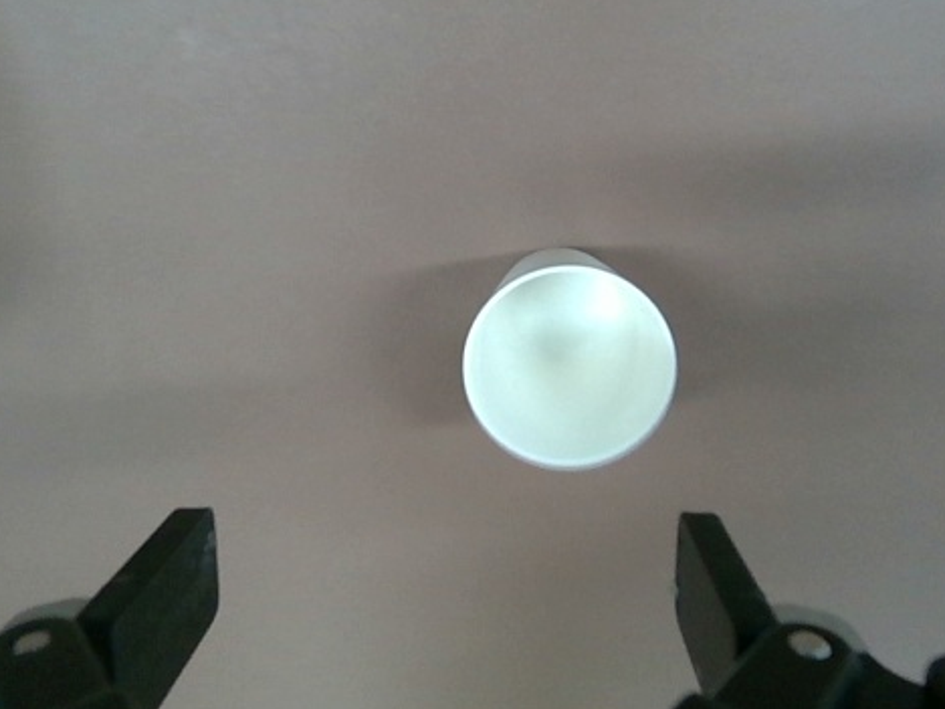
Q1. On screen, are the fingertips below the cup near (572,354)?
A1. Yes

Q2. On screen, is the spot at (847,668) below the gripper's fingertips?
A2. Yes

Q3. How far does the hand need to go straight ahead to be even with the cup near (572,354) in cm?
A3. 20.2 cm

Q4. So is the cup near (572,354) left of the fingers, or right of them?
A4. Right

